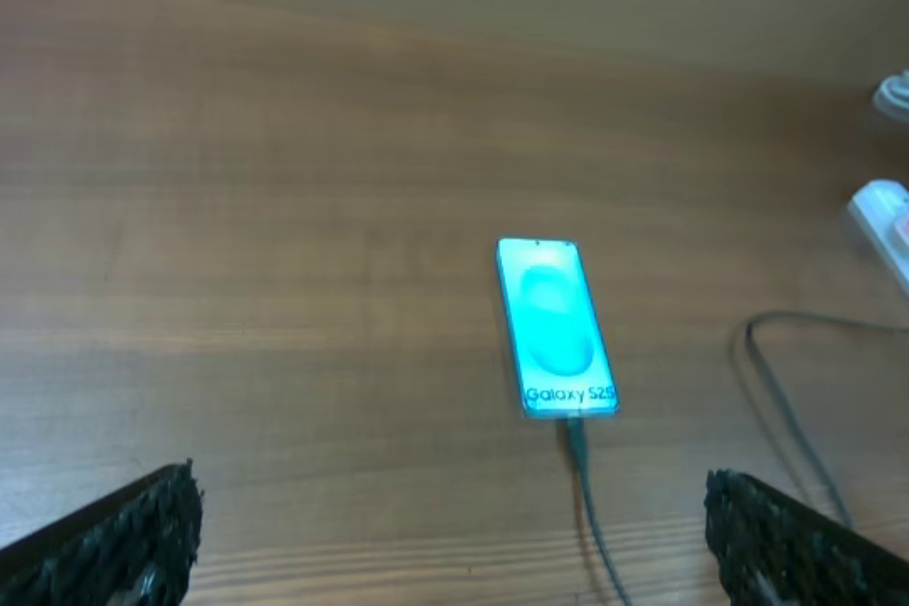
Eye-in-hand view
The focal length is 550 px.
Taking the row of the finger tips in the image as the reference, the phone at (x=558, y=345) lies above it.
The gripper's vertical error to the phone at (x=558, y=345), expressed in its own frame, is 124 mm down.
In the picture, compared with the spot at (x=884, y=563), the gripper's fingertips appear higher.
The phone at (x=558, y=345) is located 300 mm from the end effector's fingertips.
